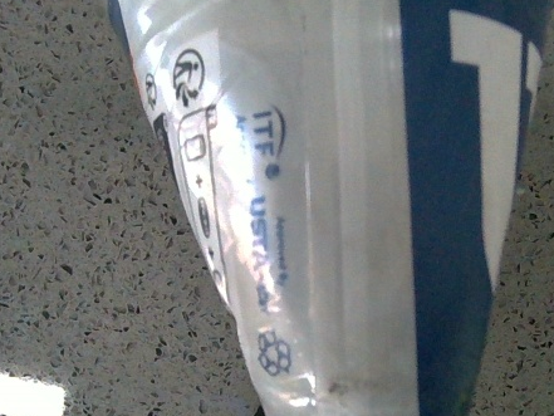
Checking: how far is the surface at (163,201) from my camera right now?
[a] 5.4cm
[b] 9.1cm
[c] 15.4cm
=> [c]
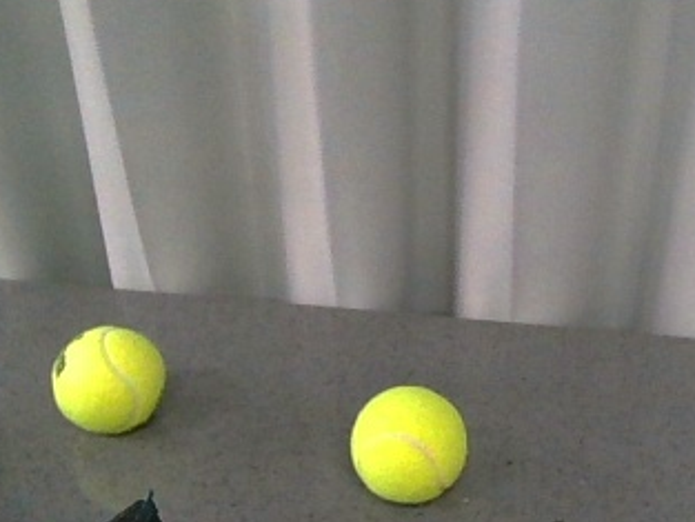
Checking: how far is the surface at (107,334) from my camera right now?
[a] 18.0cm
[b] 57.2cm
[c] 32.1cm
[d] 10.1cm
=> [b]
